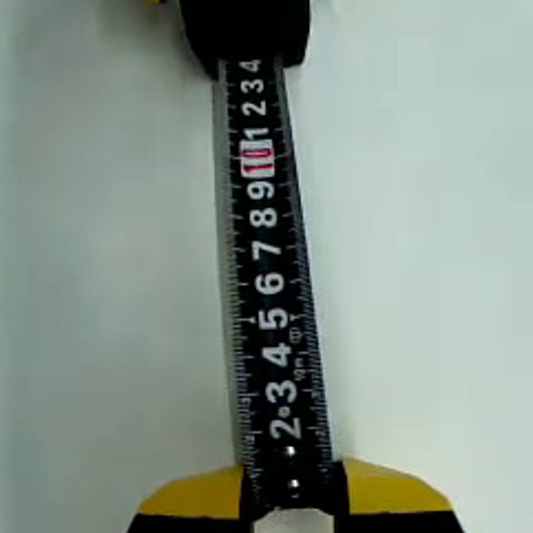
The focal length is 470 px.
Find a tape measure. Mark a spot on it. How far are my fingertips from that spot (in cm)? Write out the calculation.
Where the fingertips would meet: at (312, 461), depth ≈ 12.5 cm
Tape measure: at (270, 310), depth ≈ 12.8 cm
Forward = object depth - fingertip depth = 12.8 - 12.5 = 0.3 cm
Right of the fingertips ≈ -1.1 cm
Down from the fingertips ≈ -4.4 cm
Distance = √(forward² + right² + down²) = √(0.3² + (-1.1)² + (-4.4)²) = 4.5 cm
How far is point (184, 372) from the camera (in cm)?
13.6
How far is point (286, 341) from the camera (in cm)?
12.5
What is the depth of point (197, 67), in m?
0.171
